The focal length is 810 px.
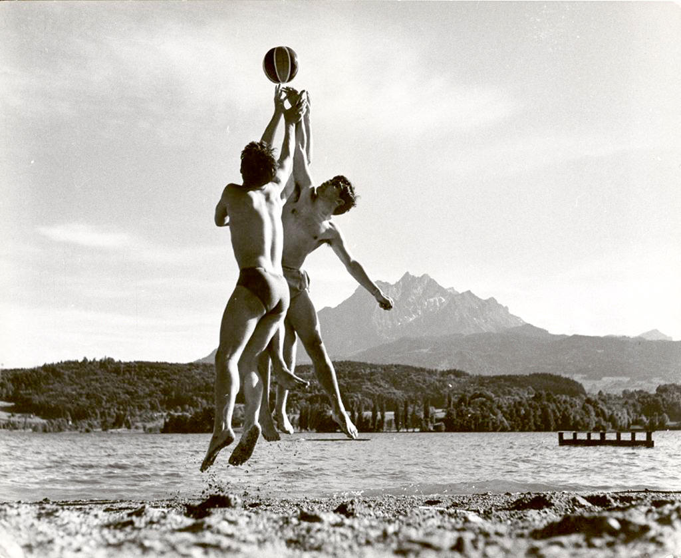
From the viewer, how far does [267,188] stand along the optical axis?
7781 millimetres

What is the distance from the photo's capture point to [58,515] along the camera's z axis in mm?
6781

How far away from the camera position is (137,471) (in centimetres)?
5981

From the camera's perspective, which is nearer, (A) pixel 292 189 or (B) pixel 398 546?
(B) pixel 398 546

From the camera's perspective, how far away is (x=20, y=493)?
4034 centimetres

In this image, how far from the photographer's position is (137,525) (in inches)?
248

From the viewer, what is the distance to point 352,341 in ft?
259

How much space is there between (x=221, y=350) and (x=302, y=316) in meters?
1.30

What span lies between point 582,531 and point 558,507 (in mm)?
2185

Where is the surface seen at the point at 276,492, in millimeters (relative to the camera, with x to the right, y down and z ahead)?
(-2565, 8531, 32188)

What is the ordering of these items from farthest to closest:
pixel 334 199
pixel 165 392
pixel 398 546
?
pixel 165 392, pixel 334 199, pixel 398 546

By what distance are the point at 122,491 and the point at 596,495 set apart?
3206cm

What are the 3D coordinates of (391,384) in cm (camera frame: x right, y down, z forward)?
(263, 543, 4159)

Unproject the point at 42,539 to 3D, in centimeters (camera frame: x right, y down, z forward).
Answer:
(-220, 193, 595)

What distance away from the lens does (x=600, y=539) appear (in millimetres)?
5941

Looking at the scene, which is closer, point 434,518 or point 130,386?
point 434,518

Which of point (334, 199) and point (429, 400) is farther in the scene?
point (429, 400)

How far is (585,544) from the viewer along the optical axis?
5898 millimetres

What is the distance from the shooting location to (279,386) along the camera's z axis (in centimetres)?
844

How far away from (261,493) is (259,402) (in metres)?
25.5

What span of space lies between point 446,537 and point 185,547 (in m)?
1.89

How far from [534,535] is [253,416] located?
2835 millimetres

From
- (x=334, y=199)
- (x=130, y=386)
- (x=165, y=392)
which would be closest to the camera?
(x=334, y=199)
